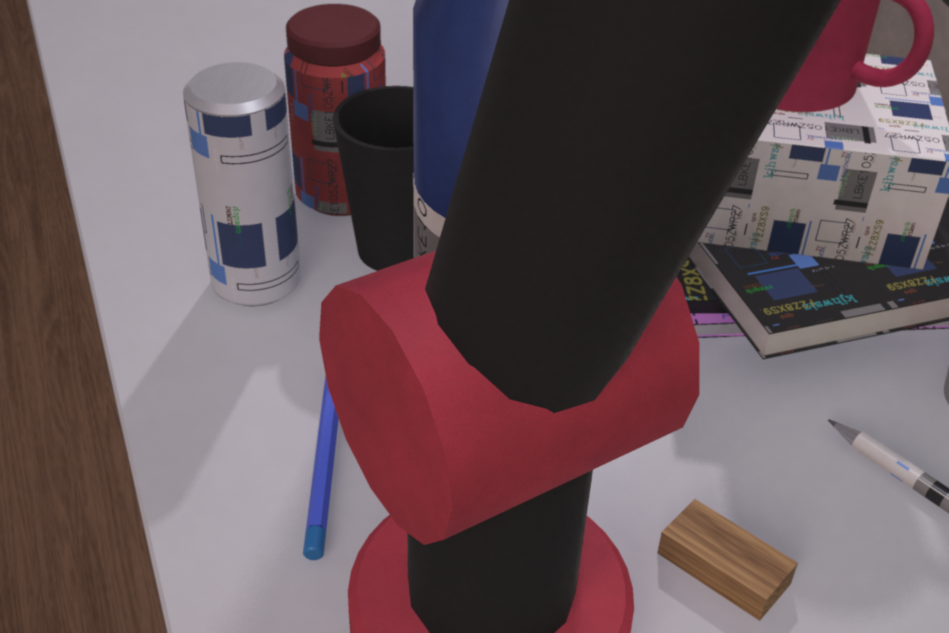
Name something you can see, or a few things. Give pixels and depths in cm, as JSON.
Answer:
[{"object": "can", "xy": [244, 181], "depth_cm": 62.0}, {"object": "block", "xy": [726, 559], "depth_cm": 52.9}]

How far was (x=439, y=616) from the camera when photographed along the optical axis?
459mm

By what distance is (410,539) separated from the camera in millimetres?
453

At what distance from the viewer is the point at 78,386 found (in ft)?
5.493

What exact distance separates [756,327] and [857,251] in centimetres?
8.3

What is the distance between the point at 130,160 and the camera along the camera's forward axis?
795 mm

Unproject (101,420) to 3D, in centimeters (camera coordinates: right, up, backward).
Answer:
(-52.0, -14.5, -162.4)

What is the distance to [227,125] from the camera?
1.959 feet

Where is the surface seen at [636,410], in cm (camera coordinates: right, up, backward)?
(5.4, -3.1, -38.8)

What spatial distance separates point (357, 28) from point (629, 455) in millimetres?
297

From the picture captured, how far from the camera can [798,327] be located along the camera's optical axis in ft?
2.032

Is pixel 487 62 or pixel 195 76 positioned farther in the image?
pixel 195 76

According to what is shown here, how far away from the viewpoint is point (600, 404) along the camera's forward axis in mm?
377

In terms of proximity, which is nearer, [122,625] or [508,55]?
[508,55]

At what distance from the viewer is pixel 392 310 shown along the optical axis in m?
0.361

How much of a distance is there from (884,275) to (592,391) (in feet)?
1.151

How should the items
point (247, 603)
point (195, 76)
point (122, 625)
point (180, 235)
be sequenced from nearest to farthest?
point (247, 603) → point (195, 76) → point (180, 235) → point (122, 625)

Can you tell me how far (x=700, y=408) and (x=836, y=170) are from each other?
5.84 inches
